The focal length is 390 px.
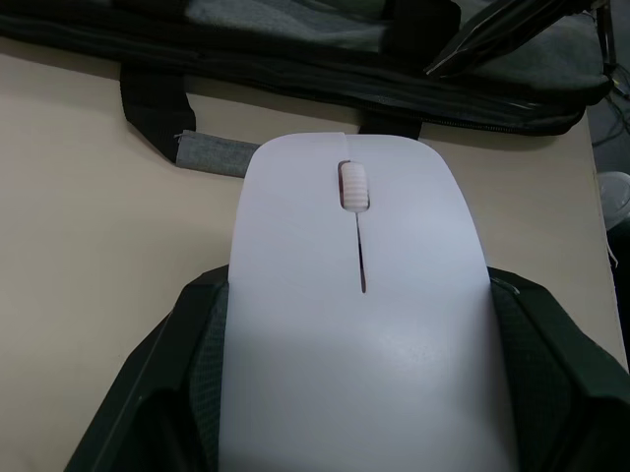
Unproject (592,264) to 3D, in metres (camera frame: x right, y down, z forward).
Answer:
(0.133, 0.015, 0.182)

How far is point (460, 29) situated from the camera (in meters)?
0.19

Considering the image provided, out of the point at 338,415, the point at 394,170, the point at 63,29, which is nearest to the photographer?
the point at 338,415

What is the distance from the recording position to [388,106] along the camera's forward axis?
205 millimetres

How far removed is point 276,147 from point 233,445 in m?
0.07

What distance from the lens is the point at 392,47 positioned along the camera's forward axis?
194mm

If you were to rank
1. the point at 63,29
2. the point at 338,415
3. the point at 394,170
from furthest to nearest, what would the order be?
the point at 63,29
the point at 394,170
the point at 338,415

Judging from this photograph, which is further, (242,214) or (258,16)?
(258,16)

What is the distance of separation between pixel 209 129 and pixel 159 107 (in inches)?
0.99

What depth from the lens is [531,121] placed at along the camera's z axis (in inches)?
8.44

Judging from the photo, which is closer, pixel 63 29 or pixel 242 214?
pixel 242 214

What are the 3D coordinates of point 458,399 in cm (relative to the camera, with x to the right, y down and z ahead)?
(2.6, 3.0, 6.8)

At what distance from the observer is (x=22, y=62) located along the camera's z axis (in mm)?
196

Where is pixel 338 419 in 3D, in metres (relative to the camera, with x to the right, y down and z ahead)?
(0.004, 0.032, 0.066)

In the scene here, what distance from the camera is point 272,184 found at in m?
0.09

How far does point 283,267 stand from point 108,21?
17.4 centimetres

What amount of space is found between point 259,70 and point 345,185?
132mm

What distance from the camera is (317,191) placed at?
8.8cm

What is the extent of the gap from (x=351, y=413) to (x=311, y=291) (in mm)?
23

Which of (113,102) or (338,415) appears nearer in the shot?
(338,415)

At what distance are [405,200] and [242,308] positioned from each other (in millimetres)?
43

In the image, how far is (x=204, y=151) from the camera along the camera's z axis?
18.0cm

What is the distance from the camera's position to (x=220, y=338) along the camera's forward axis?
0.233 feet
